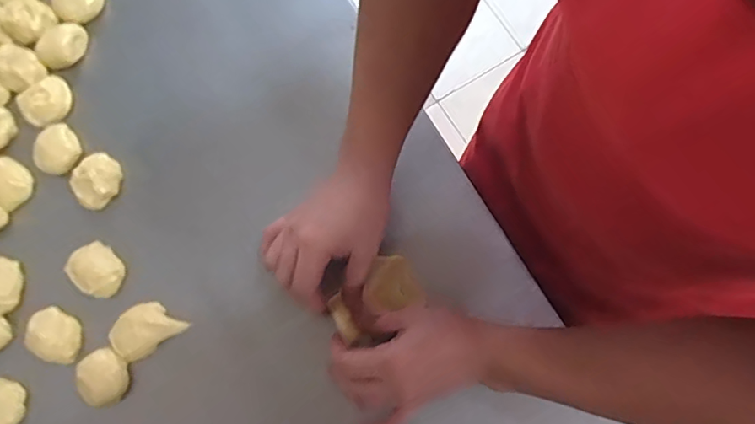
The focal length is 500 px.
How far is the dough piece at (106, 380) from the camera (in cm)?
49.4
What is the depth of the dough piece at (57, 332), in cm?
49.5
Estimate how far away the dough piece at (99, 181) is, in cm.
52.3
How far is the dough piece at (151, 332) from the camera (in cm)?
49.2
